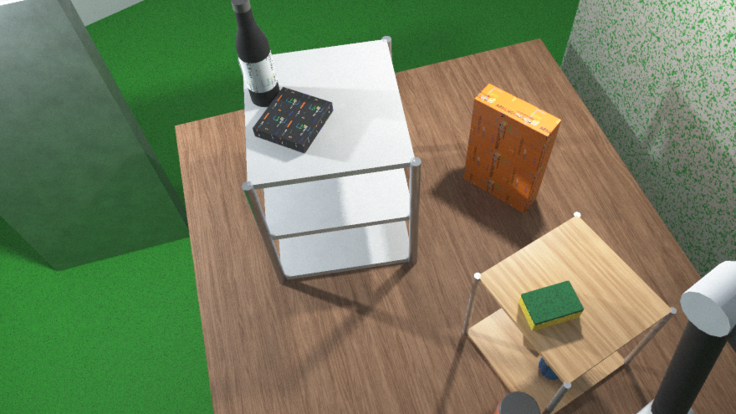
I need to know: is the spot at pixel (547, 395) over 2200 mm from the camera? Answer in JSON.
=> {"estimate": false}
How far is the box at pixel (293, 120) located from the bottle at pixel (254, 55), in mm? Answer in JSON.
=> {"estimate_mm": 136}
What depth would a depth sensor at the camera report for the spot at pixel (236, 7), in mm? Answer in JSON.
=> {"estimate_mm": 1011}
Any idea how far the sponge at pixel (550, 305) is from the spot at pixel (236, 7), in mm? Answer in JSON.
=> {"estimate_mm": 730}
